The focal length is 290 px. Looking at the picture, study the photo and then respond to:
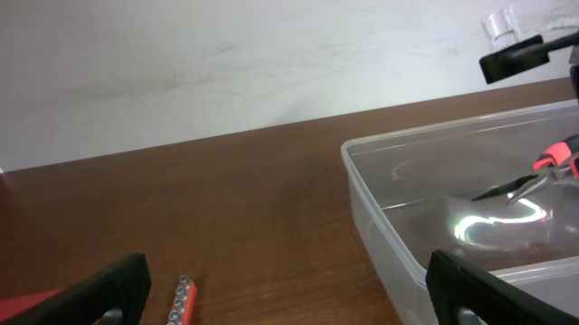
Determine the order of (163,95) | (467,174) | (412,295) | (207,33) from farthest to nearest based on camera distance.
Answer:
(163,95) → (207,33) → (467,174) → (412,295)

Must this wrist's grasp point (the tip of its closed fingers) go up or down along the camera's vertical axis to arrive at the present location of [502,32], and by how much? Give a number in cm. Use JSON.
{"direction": "up", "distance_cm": 13.8}

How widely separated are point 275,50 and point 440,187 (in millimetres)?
385

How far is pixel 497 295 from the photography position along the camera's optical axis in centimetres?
6.5

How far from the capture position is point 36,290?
1.062 feet

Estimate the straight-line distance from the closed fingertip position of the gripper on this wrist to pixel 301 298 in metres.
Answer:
0.200

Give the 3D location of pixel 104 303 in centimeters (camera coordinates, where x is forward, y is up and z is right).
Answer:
(7.3, -3.5, -4.7)

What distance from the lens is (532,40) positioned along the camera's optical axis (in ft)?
0.725

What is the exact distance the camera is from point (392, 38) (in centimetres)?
57.6

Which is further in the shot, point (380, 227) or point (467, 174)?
point (467, 174)

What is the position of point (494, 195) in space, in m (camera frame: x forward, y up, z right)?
(0.343, -0.038, 0.239)

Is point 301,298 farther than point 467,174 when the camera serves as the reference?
No

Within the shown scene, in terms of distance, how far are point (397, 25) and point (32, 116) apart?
732mm

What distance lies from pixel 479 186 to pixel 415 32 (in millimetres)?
361

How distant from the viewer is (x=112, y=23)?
0.514m

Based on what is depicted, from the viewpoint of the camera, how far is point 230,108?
605 millimetres

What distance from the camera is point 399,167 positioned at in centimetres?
33.0

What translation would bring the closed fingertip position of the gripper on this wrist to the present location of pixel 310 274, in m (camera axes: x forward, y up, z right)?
(0.199, -0.078, 0.021)

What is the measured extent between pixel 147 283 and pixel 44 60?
0.631 metres

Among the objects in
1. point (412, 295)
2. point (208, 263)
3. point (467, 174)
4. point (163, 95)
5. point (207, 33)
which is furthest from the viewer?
point (163, 95)

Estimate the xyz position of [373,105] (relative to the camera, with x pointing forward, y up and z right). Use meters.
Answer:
(0.636, 0.126, 0.178)

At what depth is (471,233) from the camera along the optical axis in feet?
1.021

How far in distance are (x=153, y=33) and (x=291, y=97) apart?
0.282 meters

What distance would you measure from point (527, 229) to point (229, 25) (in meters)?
0.536

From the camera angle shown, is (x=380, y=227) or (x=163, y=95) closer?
(x=380, y=227)

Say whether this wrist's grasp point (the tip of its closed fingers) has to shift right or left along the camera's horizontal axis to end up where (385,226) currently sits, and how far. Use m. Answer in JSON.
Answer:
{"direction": "right", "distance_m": 0.064}

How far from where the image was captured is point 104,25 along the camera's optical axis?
1.687ft
